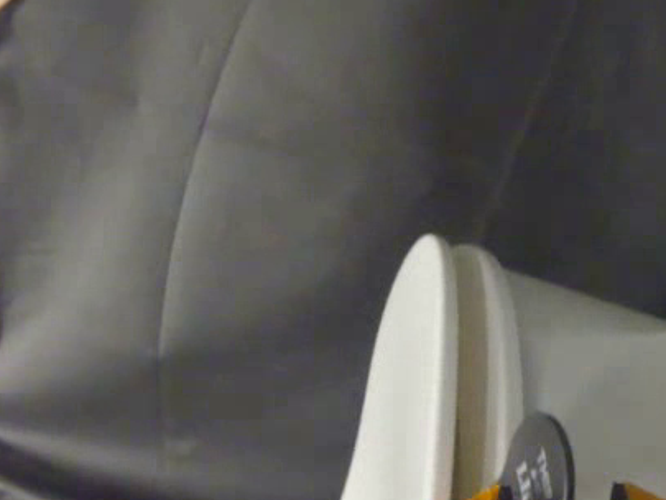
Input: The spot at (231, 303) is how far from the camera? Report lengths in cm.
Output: Approx. 58.1cm.
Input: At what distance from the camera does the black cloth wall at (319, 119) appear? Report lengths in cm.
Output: Approx. 50.2cm.
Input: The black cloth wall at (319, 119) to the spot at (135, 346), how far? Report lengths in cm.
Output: Approx. 38.2cm.
